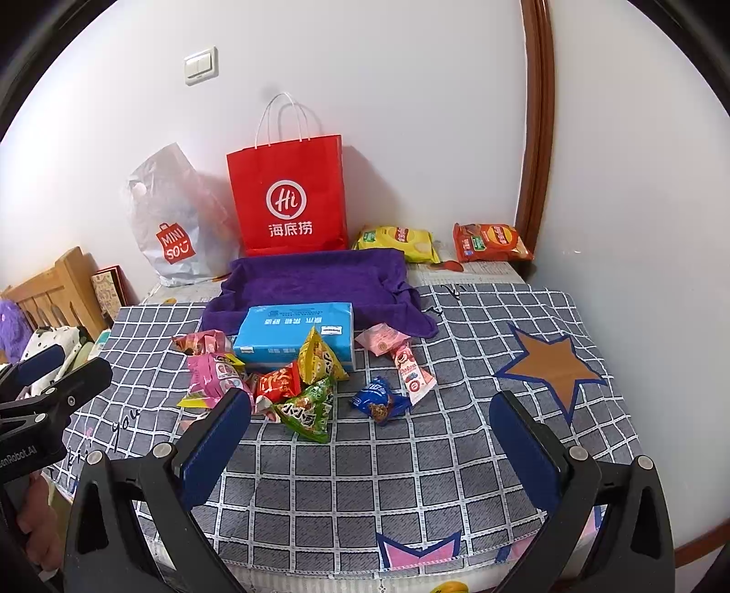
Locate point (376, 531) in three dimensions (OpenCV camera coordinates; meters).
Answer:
(0.005, 0.209, 0.204)

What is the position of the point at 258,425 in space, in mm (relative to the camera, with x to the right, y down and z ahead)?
(-133, 138, 296)

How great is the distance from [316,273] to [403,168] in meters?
0.317

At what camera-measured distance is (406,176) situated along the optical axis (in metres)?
0.607

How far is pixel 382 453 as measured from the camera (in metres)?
0.268

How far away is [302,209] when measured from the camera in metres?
0.530

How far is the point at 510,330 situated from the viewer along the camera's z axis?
41.6 centimetres

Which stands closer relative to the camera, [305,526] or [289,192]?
[305,526]

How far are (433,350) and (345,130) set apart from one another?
19.61 inches

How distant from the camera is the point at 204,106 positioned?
0.438 m

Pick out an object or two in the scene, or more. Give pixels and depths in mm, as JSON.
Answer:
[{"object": "blue cookie packet", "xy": [379, 401], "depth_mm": 312}, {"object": "red paper bag", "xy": [290, 196], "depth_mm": 512}, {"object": "purple towel-lined tray", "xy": [320, 283], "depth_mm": 539}, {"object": "red packet", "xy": [277, 383], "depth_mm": 294}, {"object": "green packet", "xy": [308, 413], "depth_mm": 274}, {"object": "blue tissue pack", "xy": [297, 330], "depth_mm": 348}]

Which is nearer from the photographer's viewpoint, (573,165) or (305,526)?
(305,526)

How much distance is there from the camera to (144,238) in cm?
48.4

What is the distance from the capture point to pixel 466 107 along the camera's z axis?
19.67 inches

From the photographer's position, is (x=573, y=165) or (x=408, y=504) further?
(x=573, y=165)

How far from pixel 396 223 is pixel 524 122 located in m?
0.445

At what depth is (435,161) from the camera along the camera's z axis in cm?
58.6

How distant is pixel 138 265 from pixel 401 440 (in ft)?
3.000
